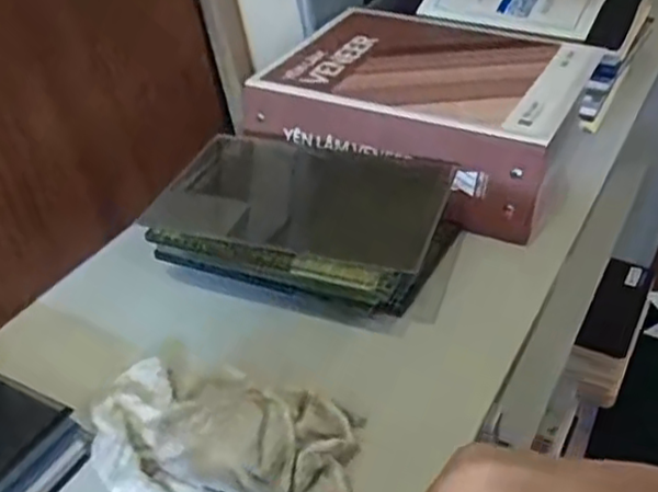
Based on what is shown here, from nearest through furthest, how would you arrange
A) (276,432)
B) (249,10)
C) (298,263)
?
(276,432) < (298,263) < (249,10)

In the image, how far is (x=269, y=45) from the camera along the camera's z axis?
0.703 metres

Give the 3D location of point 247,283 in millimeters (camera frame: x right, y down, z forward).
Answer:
(-50, 23, 472)

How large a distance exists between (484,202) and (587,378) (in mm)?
831

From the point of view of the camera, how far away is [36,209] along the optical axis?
18.81 inches

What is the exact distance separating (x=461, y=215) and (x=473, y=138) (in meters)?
0.053

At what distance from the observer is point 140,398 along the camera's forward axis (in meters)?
0.411

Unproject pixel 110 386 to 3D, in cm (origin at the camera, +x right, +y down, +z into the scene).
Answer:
(-12.2, 7.8, 42.5)

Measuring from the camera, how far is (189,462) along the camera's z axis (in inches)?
13.97

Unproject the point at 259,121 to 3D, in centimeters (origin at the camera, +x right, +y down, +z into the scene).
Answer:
(-5.3, -9.4, 58.3)

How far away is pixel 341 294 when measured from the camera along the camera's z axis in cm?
44.0

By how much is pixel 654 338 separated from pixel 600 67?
103.6 centimetres

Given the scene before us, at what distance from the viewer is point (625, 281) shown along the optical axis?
1.381 metres

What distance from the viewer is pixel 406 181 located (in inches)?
20.83

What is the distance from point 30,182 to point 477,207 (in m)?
0.289

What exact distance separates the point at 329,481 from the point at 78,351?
0.162 meters

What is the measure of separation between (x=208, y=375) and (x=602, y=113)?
412mm

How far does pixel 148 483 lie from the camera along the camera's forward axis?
0.367 metres

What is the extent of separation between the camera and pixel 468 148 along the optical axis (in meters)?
0.516

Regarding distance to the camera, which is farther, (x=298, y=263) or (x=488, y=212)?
(x=488, y=212)

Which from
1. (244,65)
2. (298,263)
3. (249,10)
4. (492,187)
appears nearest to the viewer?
(298,263)

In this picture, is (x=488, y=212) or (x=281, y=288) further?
(x=488, y=212)

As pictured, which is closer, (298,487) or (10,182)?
(298,487)
